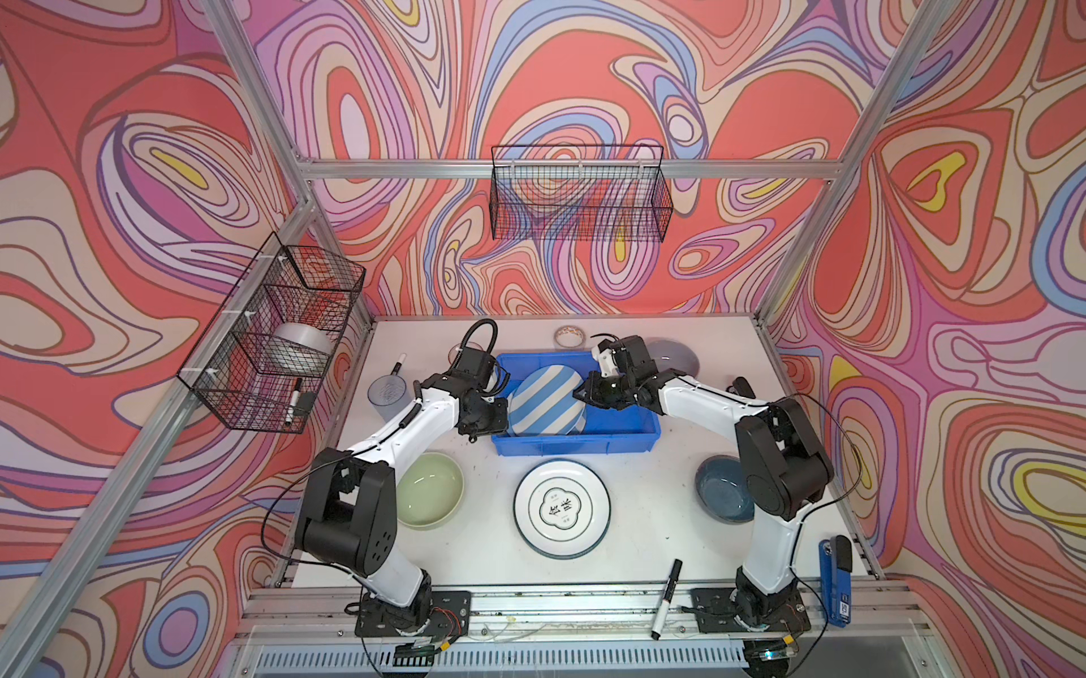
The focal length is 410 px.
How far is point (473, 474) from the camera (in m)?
0.921
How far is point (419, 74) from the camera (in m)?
0.815
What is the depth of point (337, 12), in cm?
73.5
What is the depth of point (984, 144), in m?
0.642
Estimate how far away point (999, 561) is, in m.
0.616
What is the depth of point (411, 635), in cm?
70.8
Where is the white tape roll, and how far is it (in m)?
(304, 347), 0.704 m
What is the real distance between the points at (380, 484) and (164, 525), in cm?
42.2
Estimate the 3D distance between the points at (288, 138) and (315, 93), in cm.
11.0
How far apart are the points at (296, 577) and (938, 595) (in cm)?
115.4
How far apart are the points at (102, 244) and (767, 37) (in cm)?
111.0
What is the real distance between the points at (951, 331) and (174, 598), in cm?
128.8
